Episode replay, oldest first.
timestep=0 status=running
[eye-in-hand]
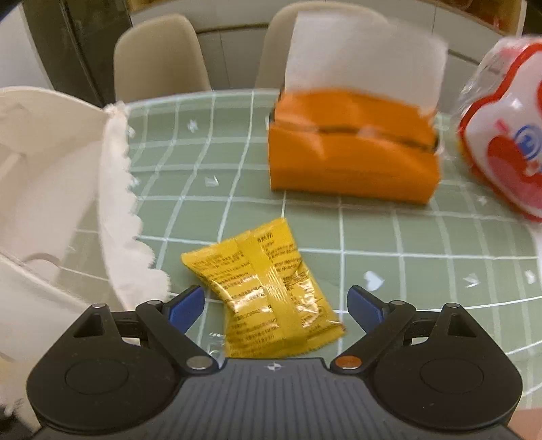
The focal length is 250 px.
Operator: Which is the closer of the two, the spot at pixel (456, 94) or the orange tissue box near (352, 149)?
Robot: The orange tissue box near (352, 149)
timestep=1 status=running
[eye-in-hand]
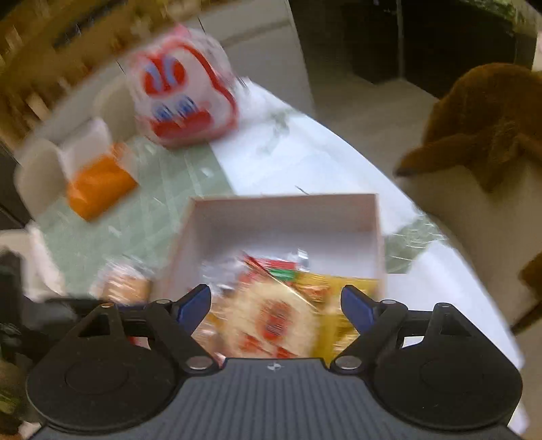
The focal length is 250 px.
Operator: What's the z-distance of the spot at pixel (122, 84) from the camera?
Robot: Approximately 725 mm
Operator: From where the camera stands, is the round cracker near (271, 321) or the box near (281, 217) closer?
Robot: The round cracker
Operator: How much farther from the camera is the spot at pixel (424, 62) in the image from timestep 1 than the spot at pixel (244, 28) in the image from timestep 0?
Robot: 673 mm
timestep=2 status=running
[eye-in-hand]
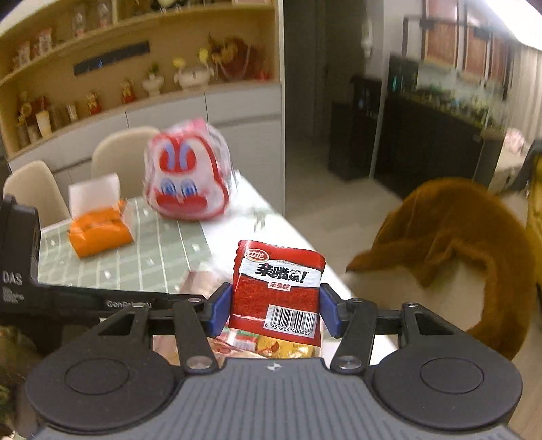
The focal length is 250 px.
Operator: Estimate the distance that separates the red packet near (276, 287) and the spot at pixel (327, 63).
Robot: Approximately 2909 mm
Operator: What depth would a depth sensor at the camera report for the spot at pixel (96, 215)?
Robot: Approximately 461 mm
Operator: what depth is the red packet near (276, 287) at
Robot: Approximately 130 mm
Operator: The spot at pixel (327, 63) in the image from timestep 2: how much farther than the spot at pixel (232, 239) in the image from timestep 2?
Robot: Approximately 1782 mm
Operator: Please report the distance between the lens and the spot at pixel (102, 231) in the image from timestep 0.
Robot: Approximately 207 mm
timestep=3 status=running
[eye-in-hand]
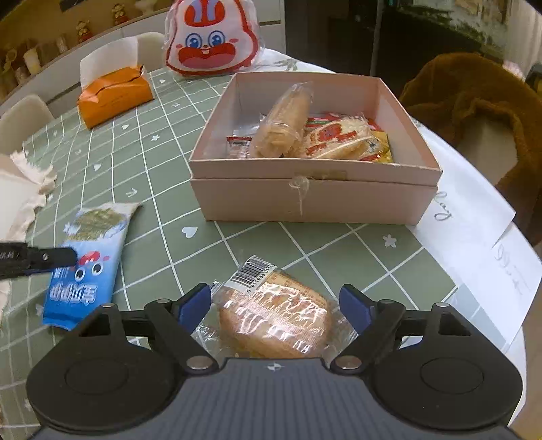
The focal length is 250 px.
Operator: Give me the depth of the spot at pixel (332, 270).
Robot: Approximately 195 mm
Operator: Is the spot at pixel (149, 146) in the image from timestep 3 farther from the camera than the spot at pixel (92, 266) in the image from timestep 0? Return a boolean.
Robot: True
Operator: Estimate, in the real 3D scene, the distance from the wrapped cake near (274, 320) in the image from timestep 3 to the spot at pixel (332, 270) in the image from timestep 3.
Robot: Approximately 92 mm
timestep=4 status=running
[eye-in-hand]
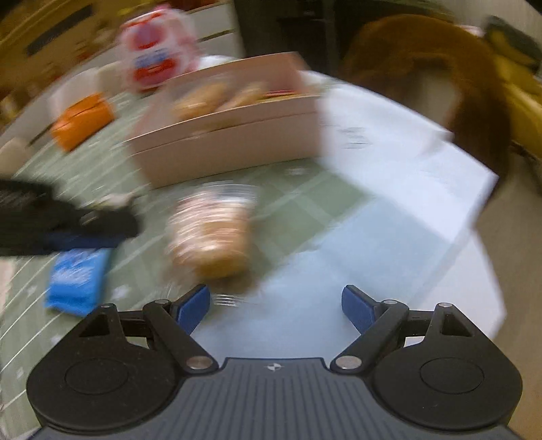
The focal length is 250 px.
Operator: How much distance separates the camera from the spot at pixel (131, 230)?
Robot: Approximately 148 mm
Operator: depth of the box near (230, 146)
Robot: Approximately 234 mm
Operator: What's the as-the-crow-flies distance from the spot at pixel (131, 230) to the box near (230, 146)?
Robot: Approximately 129 mm
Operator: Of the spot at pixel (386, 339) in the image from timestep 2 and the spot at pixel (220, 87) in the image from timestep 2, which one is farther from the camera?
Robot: The spot at pixel (220, 87) in the image from timestep 2
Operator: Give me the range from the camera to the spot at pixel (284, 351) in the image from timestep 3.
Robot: Approximately 107 mm
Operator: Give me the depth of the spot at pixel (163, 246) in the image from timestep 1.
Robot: Approximately 337 mm
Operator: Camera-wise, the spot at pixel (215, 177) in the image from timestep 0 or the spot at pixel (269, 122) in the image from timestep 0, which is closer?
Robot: The spot at pixel (269, 122) in the image from timestep 0
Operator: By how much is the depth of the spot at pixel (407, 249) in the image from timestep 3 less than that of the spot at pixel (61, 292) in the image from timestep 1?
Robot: 138 mm
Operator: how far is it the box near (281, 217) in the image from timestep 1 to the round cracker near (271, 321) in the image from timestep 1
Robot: Approximately 111 mm
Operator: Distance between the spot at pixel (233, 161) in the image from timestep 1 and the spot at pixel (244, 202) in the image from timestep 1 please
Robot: Approximately 161 mm
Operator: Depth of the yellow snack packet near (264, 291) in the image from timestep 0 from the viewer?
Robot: Approximately 173 mm
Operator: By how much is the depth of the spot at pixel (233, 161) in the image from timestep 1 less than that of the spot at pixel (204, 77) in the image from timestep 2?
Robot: 812 mm
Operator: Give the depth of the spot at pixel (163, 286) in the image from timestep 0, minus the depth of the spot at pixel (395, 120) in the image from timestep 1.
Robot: -1293 mm
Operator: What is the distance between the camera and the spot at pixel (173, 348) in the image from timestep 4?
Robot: Approximately 61 mm
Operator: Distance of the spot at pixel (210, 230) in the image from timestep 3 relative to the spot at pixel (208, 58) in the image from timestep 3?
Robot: Approximately 421 mm
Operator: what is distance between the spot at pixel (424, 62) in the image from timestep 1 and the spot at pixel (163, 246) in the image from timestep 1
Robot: Approximately 2205 mm
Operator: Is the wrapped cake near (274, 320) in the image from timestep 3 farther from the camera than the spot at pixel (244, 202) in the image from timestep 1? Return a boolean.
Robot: False
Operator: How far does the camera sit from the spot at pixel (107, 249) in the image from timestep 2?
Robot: Approximately 484 mm
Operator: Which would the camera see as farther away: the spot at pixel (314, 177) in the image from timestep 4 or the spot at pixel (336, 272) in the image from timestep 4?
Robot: The spot at pixel (314, 177) in the image from timestep 4
